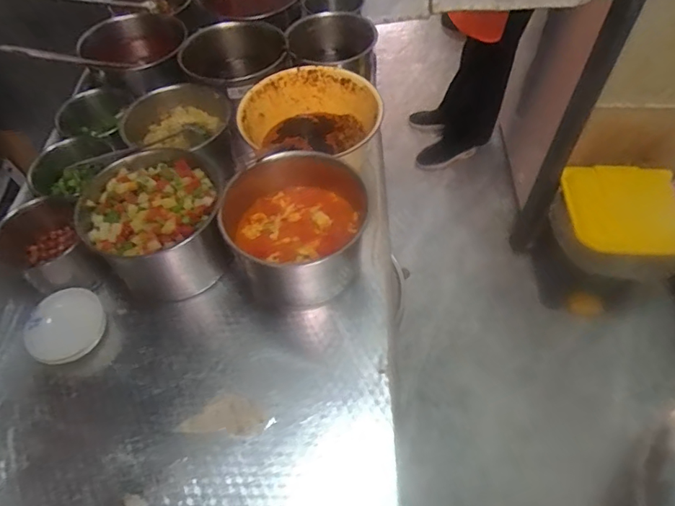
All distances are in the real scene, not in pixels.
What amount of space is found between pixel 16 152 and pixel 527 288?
1.483 m

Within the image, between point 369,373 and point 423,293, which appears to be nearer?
point 369,373

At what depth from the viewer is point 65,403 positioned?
1.763 feet

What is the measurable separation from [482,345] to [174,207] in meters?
1.021

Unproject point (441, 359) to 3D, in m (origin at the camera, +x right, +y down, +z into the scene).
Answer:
(0.283, 0.289, 1.314)

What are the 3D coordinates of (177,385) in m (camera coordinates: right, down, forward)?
(-0.180, 0.150, 0.543)

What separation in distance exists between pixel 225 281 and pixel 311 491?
0.268 meters

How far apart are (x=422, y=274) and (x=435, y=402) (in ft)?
1.262

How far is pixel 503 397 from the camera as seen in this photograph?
4.163 feet

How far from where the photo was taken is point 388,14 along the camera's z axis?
2.881ft

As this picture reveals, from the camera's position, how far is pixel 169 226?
546mm

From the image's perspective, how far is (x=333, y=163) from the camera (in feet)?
1.988

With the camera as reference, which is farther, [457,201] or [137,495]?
[457,201]

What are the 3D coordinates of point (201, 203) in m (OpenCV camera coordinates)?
(-0.158, -0.057, 0.560)

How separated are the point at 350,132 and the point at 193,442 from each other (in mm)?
457

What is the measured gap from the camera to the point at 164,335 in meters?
0.581

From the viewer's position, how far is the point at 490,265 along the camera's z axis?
4.787 feet

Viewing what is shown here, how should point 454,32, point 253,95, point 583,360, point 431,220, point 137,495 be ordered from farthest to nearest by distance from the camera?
point 454,32 > point 431,220 > point 583,360 > point 253,95 > point 137,495

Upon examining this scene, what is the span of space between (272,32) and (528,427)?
1.091m

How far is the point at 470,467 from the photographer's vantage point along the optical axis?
3.911 ft

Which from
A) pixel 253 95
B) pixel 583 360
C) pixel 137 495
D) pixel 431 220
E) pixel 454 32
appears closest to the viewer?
pixel 137 495

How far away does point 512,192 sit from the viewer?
158.3 centimetres

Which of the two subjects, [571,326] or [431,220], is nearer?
[571,326]
